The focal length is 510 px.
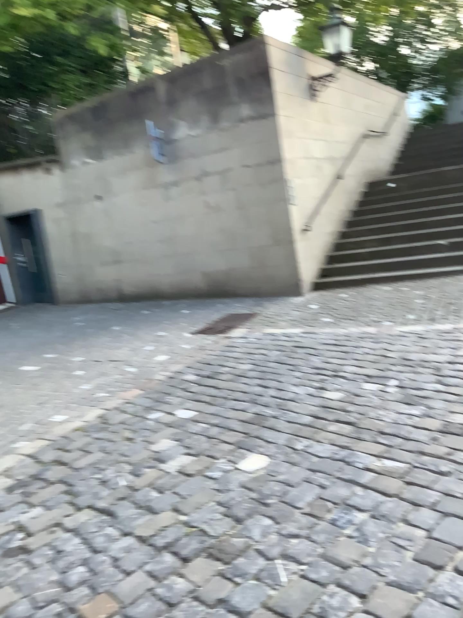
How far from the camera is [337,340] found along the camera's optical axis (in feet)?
15.4

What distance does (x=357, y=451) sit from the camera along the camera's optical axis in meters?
2.62

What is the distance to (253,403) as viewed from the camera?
3576 millimetres

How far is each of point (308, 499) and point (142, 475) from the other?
0.96 m

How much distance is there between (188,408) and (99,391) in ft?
3.53

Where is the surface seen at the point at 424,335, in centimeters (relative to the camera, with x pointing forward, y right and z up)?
(443, 167, -29)

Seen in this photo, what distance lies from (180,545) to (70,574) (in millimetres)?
449

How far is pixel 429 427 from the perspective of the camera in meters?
2.74

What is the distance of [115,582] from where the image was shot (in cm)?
196

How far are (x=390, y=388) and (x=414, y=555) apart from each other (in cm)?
163

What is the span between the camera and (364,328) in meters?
4.97

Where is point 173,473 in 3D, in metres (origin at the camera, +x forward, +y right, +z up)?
(2.73, -0.30, -0.91)

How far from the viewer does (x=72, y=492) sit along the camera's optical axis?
2.72 m

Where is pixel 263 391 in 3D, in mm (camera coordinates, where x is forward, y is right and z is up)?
(3771, 238, -651)

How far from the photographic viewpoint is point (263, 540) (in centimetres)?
205

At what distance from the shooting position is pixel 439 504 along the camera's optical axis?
6.89ft

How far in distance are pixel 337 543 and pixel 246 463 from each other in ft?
2.71

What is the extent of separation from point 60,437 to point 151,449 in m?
0.82
